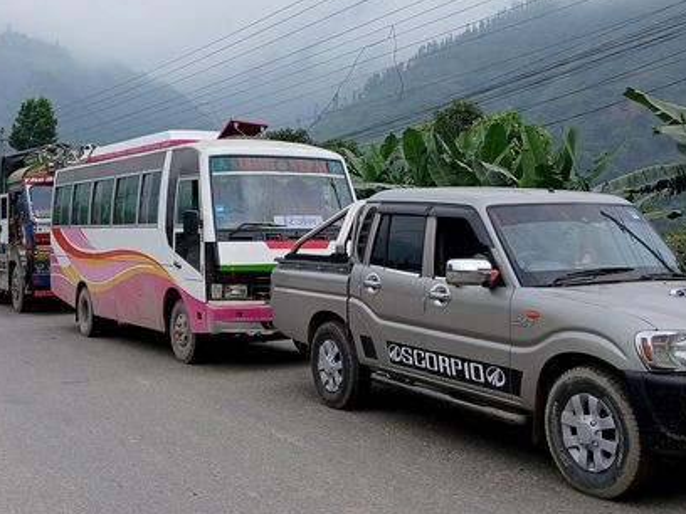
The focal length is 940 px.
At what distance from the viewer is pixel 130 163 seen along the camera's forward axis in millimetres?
12961

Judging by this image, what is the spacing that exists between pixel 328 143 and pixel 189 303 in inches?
1105

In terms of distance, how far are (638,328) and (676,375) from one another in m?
0.32

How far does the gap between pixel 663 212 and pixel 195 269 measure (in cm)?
650

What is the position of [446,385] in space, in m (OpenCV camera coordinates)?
(0.75, 0.94, 7.04)

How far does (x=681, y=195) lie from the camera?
13.7 meters

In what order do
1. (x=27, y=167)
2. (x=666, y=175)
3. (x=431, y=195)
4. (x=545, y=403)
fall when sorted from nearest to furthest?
(x=545, y=403)
(x=431, y=195)
(x=666, y=175)
(x=27, y=167)

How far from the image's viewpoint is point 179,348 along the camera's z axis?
37.7 feet

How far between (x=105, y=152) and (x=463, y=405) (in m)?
9.25

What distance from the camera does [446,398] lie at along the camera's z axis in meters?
7.13

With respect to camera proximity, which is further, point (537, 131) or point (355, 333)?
point (537, 131)

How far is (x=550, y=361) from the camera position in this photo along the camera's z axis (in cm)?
611

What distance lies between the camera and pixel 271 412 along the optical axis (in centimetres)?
843

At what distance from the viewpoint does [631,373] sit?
5484 mm

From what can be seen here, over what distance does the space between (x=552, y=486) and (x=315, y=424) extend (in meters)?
2.37

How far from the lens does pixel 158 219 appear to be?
11786 mm

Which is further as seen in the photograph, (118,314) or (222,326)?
(118,314)

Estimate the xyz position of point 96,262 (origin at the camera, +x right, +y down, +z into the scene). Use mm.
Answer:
(-3764, 95, 14068)

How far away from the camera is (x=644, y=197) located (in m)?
13.6

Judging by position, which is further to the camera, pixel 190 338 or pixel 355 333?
pixel 190 338

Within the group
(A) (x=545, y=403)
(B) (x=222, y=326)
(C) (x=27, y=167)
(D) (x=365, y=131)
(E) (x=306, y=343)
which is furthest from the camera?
(D) (x=365, y=131)

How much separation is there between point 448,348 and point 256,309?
13.8 feet

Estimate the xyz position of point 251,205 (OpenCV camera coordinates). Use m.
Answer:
(-1.10, -0.61, 11.13)
